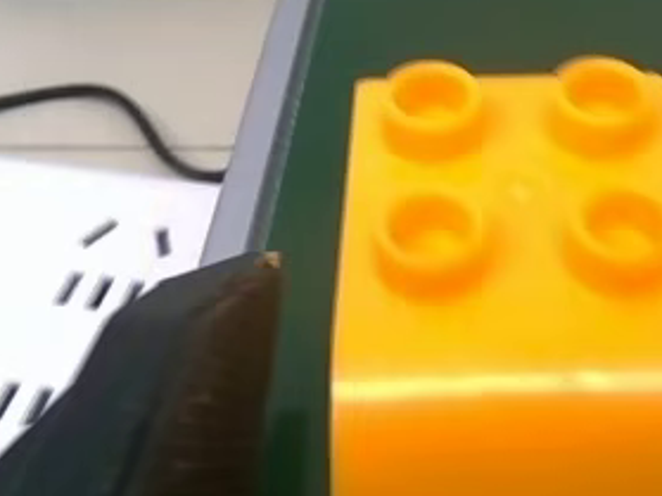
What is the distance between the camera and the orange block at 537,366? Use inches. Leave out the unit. 3.0
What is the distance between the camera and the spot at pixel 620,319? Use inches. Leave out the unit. 3.1
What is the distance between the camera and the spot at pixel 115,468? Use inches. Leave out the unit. 2.6
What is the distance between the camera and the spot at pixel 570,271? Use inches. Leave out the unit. 3.2
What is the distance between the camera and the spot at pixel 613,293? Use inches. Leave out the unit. 3.1
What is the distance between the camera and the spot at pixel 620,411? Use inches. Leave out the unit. 2.9
